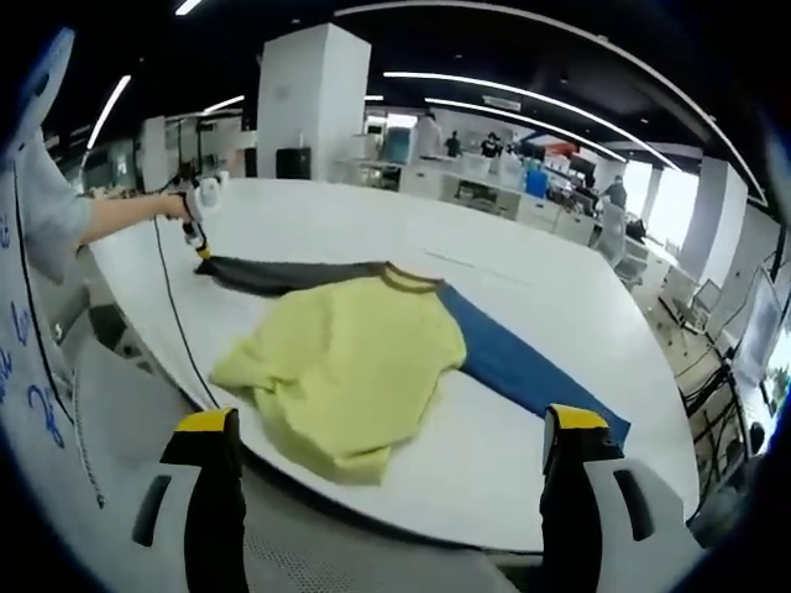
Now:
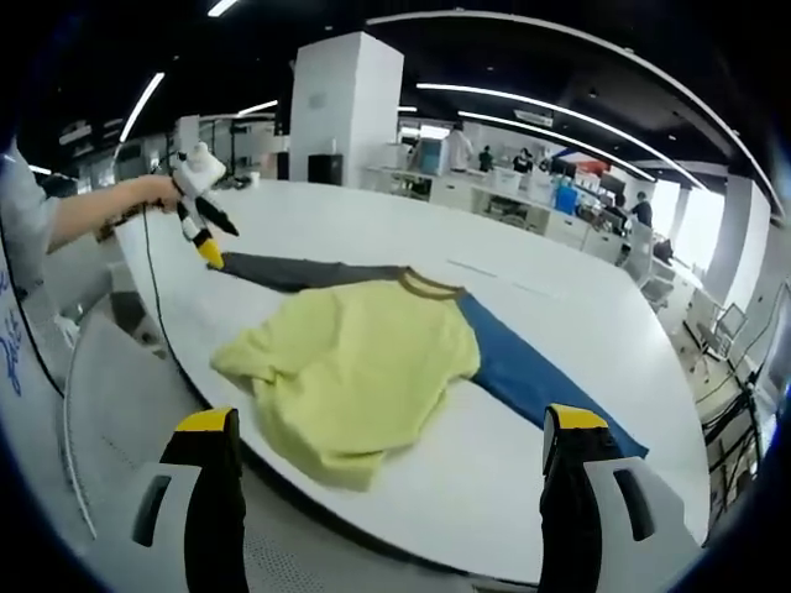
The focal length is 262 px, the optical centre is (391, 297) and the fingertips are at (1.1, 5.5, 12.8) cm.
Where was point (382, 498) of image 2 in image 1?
[392, 489]
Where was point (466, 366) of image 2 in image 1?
[454, 356]
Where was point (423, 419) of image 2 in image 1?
[421, 412]
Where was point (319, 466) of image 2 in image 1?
[333, 468]
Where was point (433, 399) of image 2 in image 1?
[427, 392]
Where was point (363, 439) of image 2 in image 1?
[369, 436]
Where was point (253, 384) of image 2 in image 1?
[255, 394]
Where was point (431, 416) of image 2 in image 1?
[427, 407]
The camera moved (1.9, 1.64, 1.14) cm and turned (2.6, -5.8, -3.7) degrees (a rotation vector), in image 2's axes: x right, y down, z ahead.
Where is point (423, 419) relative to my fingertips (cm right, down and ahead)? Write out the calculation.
Match in image 1: (421, 412)
Lens distortion: small
Without the rotation = (421, 412) rotated by (-2.6, 5.8, 3.7) degrees = (441, 431)
Parallax in x = 441 - 423 = 18 px
Pixels from centre = 441 - 391 = 50 px
Depth = (focal length * move right - pixels from centre * move ahead) / parallax = (262 * 1.9 - 50 * 1.14) / 18 = (497.8 - 57) / 18 = 440.8 / 18 = 24.5 cm
Right of the camera: about 3.3 cm
Down from the camera: about 12.4 cm
From the fingertips = (right, down, depth) - fingertips = (3.3, 12.4, 24.5) - (1.1, 5.5, 12.8) = (2.2, 6.9, 11.7) cm
Would the fingertips close on that exact spot? no
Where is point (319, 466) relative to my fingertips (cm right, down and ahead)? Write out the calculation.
Match in image 1: (333, 468)
Lens distortion: large, but it has little effect on this depth
Without the rotation = (333, 468) rotated by (-2.6, 5.8, 3.7) degrees = (348, 479)
Parallax in x = 348 - 319 = 29 px
Pixels from centre = 348 - 391 = -43 px
Depth = (focal length * move right - pixels from centre * move ahead) / parallax = (262 * 1.9 - (-43) * 1.14) / 29 = (497.8 - (-49.02)) / 29 = 546.82 / 29 = 18.9 cm
Right of the camera: about -6.3 cm
Down from the camera: about 14.8 cm
From the fingertips = (right, down, depth) - fingertips = (-6.3, 14.8, 18.9) - (1.1, 5.5, 12.8) = (-7.4, 9.3, 6.1) cm
Would the fingertips close on that exact spot? no
